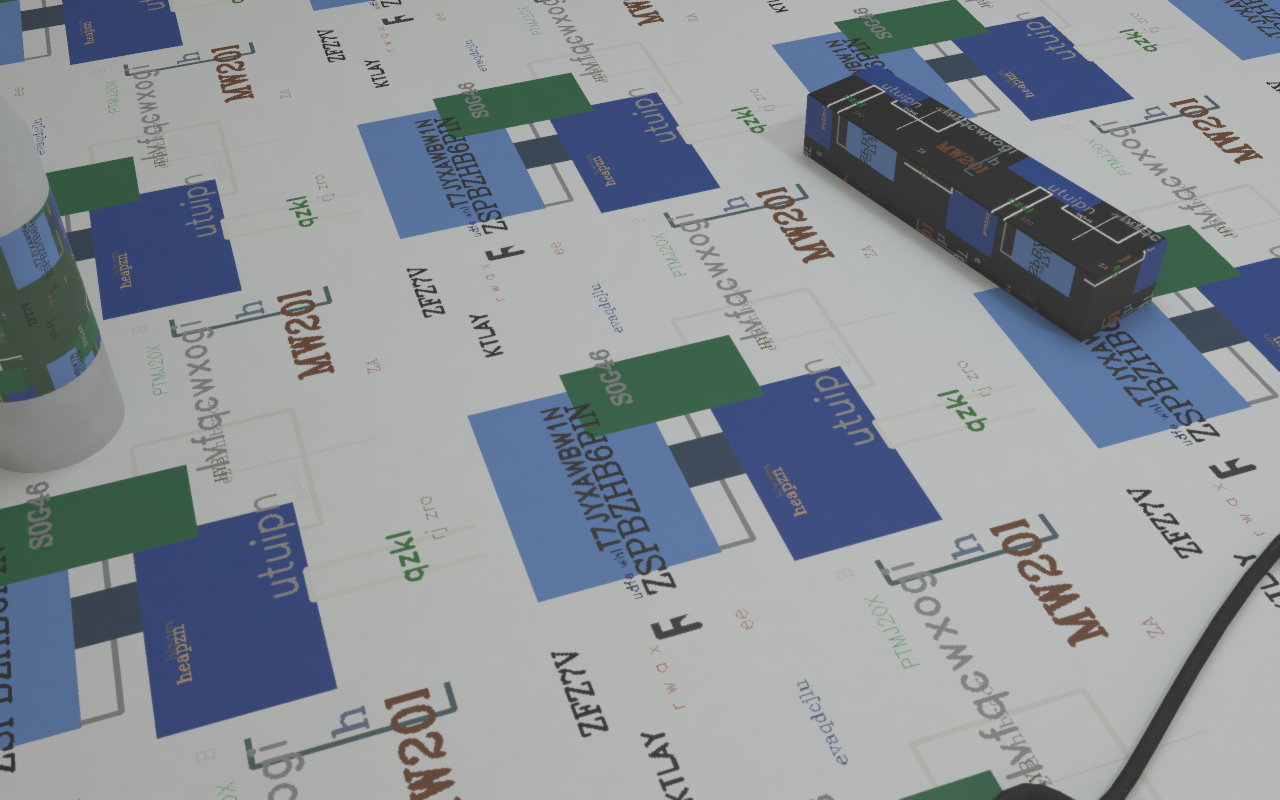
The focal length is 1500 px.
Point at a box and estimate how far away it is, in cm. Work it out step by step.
Location: (985, 201)
Endpoints: (807, 100), (1146, 303)
Size in pixels = sqrt((1146 - 807)**2 + (303 - 100)**2) = 395 px
Actual size ~ 19.6 cm
Depth = focal length * actual size / size in pixels = 1500 * 19.6 / 395 = 74.4 cm
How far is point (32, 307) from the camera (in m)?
0.57
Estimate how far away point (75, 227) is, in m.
0.74
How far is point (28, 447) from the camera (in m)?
0.61
